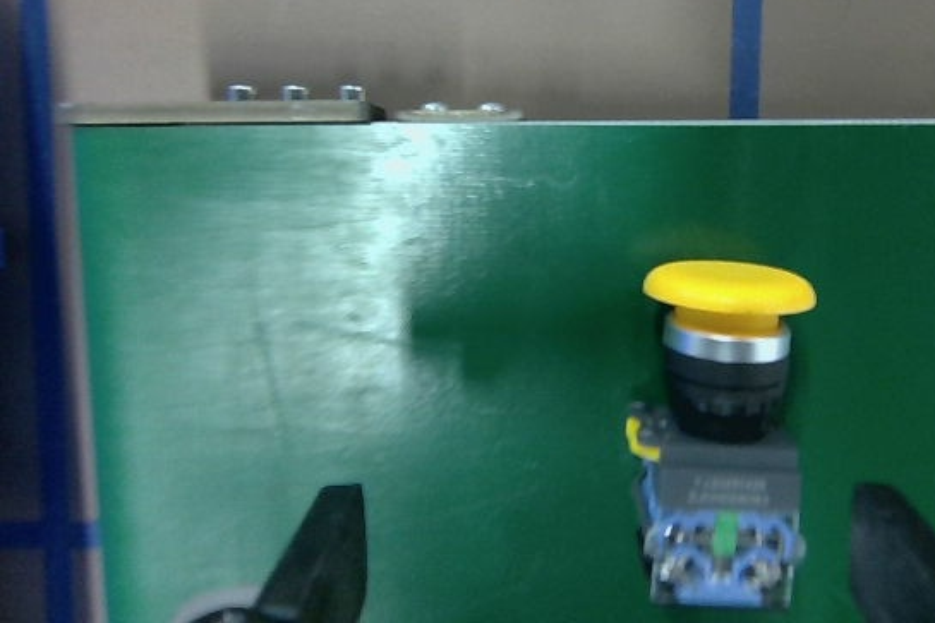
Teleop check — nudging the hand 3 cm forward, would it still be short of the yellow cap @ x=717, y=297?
yep
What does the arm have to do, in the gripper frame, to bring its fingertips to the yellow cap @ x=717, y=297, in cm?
right: 2.8 cm; up: 3.3 cm; forward: 4.0 cm
